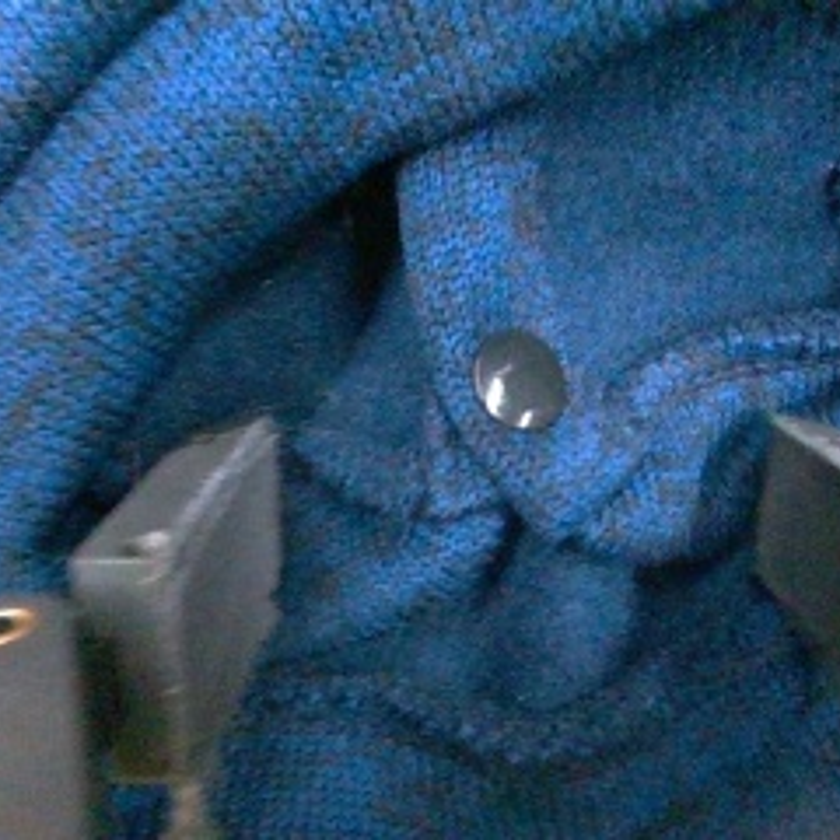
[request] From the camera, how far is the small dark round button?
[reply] 0.096 m.
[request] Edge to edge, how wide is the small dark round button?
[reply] 0.011 m.
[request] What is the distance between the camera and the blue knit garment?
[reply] 0.079 m.
